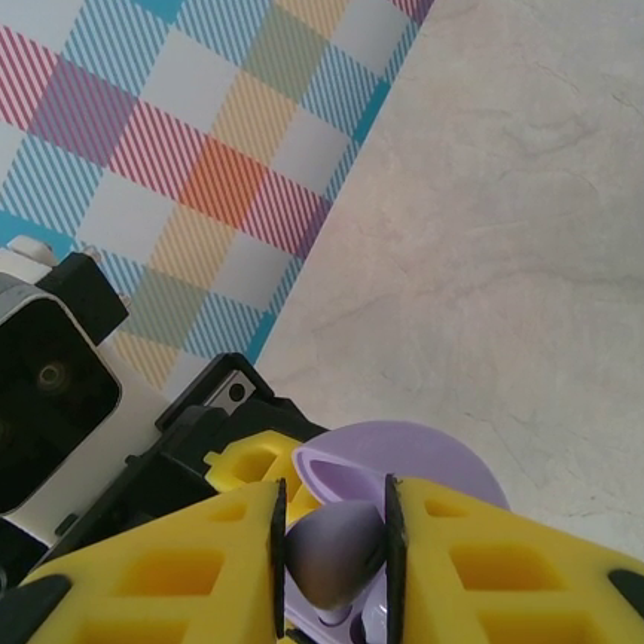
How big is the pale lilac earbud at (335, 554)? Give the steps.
Physical span ≈ 1.6 cm
Edges: (299, 591), (379, 511)
Span in pixels = √((379 - 299)² + (591 - 511)²) = 113 px
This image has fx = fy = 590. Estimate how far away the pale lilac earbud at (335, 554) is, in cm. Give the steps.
Depth = focal length × physical span / span in pixels = 590 × 1.6 / 113 = 8.4 cm
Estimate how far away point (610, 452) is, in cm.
34.8
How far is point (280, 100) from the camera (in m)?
0.72
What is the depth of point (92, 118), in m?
0.64
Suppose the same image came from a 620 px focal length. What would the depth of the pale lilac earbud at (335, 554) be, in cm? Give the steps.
Depth = focal length × physical span / span in pixels = 620 × 1.6 / 113 = 8.8 cm
